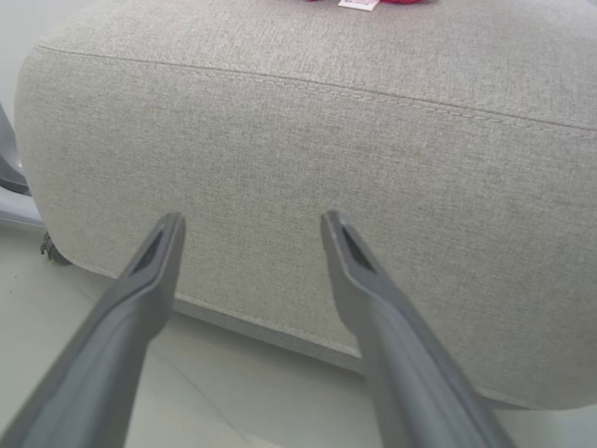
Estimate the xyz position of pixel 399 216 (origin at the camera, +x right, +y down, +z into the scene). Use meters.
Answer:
(0.060, -0.005, 0.230)

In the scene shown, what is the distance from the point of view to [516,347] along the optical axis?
26.8cm

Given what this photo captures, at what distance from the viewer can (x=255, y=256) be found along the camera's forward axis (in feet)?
0.92

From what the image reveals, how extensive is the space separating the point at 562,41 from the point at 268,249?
0.24 m

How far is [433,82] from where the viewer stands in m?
0.21

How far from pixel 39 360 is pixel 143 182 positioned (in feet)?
0.98

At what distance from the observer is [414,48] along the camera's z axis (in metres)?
0.23

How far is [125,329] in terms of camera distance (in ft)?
0.24

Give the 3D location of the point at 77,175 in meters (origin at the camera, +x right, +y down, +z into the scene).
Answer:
(-0.179, -0.039, 0.280)

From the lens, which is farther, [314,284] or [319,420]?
[319,420]

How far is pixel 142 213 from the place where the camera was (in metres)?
0.28

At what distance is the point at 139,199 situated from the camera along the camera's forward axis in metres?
0.28

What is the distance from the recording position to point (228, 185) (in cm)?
24.7

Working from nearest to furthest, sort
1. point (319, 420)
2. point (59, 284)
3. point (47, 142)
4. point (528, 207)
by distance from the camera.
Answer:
point (528, 207)
point (47, 142)
point (319, 420)
point (59, 284)

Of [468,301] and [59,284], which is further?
[59,284]

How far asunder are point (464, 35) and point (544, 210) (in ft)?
0.39

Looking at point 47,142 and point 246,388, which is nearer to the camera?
point 47,142

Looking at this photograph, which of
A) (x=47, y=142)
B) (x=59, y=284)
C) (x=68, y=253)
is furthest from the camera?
(x=59, y=284)

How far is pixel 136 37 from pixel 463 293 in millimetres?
285

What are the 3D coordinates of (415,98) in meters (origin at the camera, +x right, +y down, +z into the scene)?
(0.067, -0.072, 0.212)

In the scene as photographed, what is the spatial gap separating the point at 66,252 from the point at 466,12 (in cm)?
40.7

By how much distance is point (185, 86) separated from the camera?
0.755 feet

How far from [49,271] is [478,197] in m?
0.54
